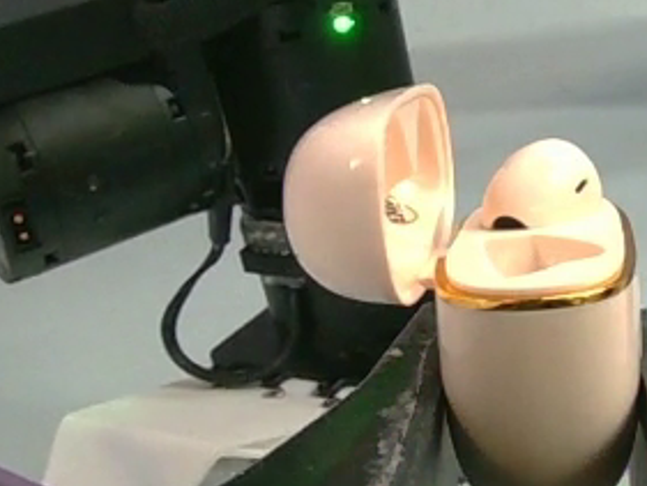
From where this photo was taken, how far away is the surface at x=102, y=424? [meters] 0.27 meters
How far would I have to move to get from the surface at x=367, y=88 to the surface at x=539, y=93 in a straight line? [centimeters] 33 centimeters
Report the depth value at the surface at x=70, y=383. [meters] 0.50 meters
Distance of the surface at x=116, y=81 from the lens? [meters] 0.25 meters
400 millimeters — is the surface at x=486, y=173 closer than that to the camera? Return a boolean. false
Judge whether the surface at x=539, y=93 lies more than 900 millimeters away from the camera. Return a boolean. false
